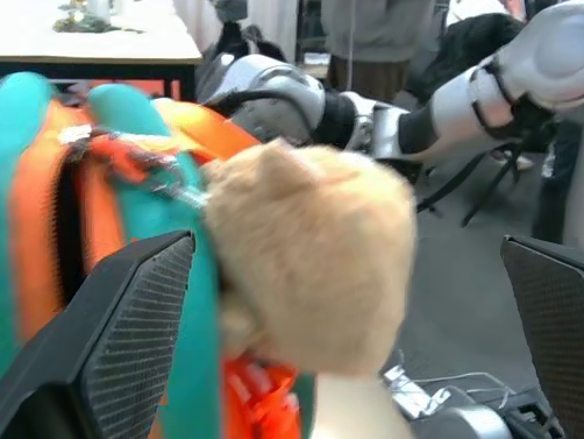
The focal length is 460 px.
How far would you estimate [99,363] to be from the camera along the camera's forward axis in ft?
0.209

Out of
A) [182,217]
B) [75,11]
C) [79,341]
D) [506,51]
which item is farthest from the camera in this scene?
[75,11]

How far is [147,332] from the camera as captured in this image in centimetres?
8.0

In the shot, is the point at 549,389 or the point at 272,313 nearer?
the point at 549,389

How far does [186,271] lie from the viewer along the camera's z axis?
4.16 inches

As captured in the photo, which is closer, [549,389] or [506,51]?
[549,389]

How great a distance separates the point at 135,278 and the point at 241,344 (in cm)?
9.5

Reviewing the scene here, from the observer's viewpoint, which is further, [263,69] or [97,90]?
[263,69]

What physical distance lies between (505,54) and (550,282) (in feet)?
1.005

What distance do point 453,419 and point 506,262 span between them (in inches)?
16.45

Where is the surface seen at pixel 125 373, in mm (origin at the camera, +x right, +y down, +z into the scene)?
(-25, 23, 71)

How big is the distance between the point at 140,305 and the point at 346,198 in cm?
9.1

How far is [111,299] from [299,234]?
0.297 ft

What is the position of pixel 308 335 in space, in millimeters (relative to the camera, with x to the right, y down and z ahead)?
(6, 41, 162)

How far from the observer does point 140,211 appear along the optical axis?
15.0 cm

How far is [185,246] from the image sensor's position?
0.338 feet

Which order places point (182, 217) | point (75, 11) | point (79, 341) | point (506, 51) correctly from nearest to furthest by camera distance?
1. point (79, 341)
2. point (182, 217)
3. point (506, 51)
4. point (75, 11)

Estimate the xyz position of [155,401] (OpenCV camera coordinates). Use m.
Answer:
(-0.025, 0.033, 0.084)

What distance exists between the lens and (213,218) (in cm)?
15.9

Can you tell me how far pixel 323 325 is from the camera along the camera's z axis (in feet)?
0.522

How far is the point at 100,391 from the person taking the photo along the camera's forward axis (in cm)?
6.3

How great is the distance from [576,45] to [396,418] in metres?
0.299

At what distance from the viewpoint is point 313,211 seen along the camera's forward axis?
15.4cm
